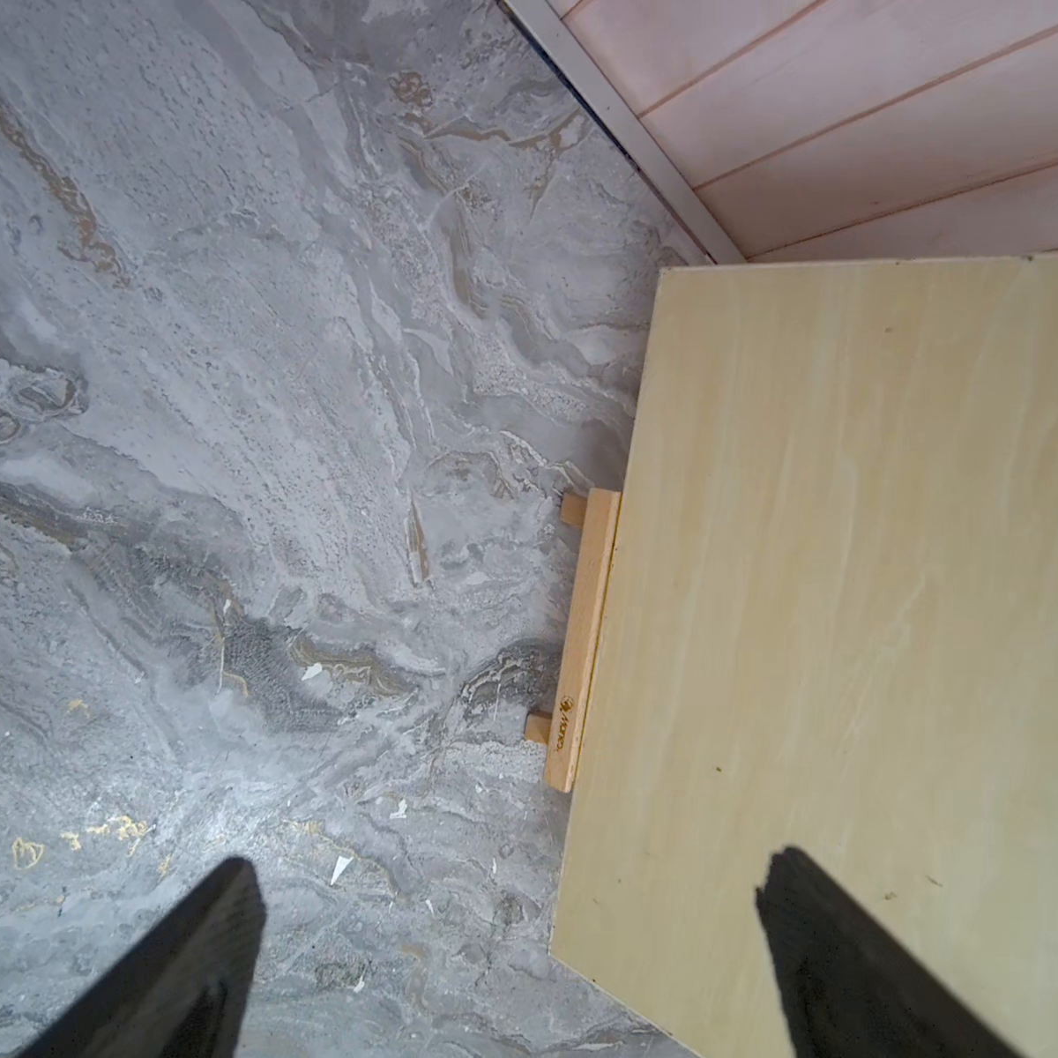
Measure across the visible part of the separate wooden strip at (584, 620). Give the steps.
Physical size ≈ 19.0 cm
Opposite edges: (558, 788), (605, 489)
Size in the image = √((605 - 558)² + (788 - 489)²) = 303 px
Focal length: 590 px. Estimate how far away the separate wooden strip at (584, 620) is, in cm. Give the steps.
Distance from the camera = focal length · physical size / size in the image = 590 · 19.0 / 303 = 37.0 cm
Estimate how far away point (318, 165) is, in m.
0.307
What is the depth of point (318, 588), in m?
0.346
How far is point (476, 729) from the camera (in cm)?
42.1
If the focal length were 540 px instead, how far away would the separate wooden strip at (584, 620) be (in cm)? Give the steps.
Distance from the camera = focal length · physical size / size in the image = 540 · 19.0 / 303 = 33.9 cm
